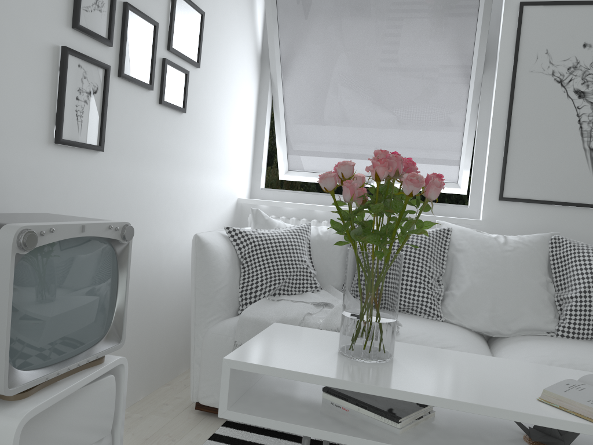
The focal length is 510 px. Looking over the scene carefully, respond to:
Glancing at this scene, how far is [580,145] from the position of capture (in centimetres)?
270

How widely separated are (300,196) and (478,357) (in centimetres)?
186

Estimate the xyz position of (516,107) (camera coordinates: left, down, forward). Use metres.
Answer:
(-1.19, -0.62, 2.78)

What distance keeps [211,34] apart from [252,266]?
120 centimetres

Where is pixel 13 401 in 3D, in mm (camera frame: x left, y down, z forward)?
(594, 375, 1078)

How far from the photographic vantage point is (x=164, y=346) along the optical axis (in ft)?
8.04

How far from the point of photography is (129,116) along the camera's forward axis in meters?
2.00

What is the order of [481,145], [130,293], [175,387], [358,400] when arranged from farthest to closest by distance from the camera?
[481,145], [175,387], [130,293], [358,400]

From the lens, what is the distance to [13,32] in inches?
56.5

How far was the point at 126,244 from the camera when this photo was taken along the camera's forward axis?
1392 mm

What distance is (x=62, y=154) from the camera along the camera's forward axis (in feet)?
5.47

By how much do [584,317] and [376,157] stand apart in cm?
135

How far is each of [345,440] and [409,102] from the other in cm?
238

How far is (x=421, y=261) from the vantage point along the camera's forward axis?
7.99 feet

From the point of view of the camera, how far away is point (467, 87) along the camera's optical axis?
3049mm

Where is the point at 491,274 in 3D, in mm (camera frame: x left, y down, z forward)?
(-889, 236, 2335)

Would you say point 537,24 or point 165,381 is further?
point 537,24

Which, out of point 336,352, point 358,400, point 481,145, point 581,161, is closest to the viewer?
point 358,400

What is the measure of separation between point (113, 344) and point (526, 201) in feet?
7.44

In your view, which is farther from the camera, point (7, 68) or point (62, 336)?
point (7, 68)

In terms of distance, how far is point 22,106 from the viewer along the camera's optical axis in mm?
1491

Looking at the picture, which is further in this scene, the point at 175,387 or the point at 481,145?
the point at 481,145

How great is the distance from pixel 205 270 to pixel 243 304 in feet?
0.89
